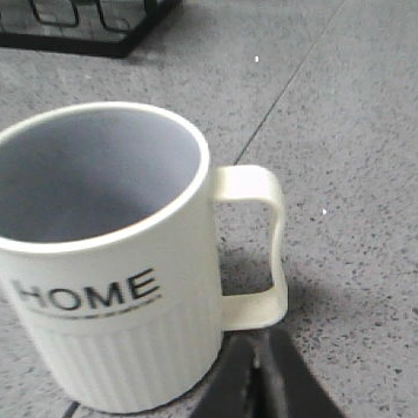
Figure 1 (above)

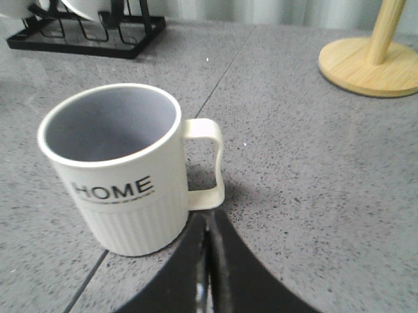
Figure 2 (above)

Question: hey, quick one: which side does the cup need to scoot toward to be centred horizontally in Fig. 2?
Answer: Right

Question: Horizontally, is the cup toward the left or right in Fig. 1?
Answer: Left

